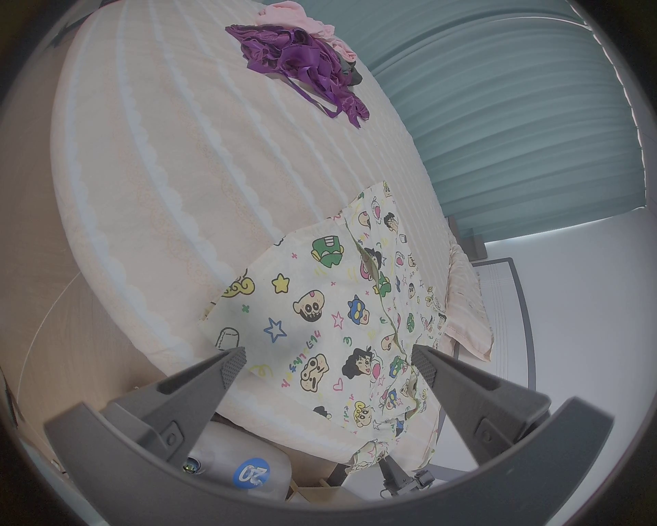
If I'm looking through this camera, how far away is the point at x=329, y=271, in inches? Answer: Roughly 9.5 in from the viewpoint.
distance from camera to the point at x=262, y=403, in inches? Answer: The depth is 6.0 in.
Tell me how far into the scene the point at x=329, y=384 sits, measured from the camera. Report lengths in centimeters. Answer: It's about 21.3 cm away.
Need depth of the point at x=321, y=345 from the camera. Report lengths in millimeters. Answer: That's 214 mm.
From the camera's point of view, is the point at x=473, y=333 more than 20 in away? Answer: yep
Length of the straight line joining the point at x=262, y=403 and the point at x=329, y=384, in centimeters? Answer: About 9.5 cm.
